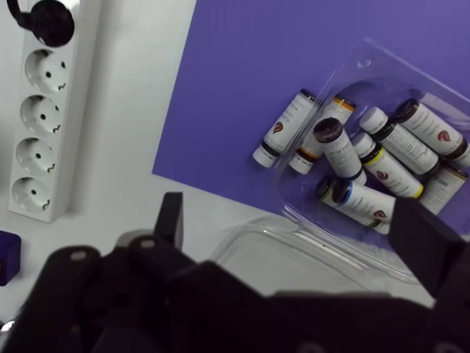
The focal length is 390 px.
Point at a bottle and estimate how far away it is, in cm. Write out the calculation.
Location: (413, 153)
Opposite edges: (366, 113), (435, 173)
Size in the image = sqrt((435 - 366)^2 + (173 - 113)^2) = 91 px
Real size ≈ 8.6 cm
Depth = focal length * real size / size in the image = 390 * 8.6 / 91 = 36.9 cm
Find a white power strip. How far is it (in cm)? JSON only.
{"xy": [56, 70], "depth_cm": 35.9}
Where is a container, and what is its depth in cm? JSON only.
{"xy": [375, 89], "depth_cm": 35.4}
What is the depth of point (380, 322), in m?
0.087
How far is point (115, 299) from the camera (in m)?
0.109
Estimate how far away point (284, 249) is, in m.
0.418
